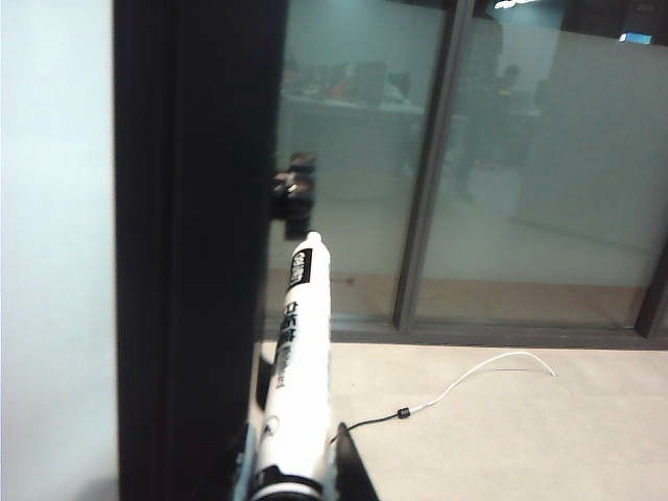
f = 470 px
Estimate how far from the lens the marker pen at (301, 344) is. (in m) Number only. 0.12
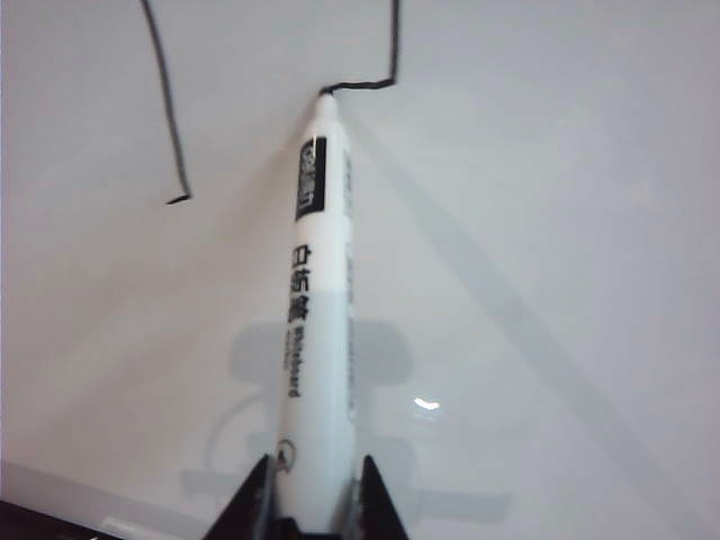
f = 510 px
Estimate how far from the lens the marker pen at (317, 316) is. (in m) Number only. 0.11
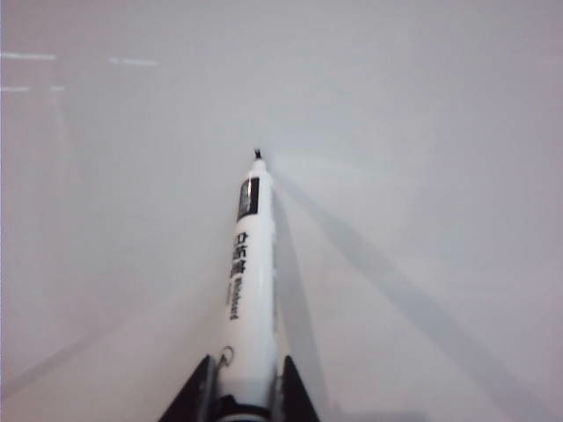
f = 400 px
Estimate how far from the lens the white pen at (246, 289) is. (in m) Number only. 0.11
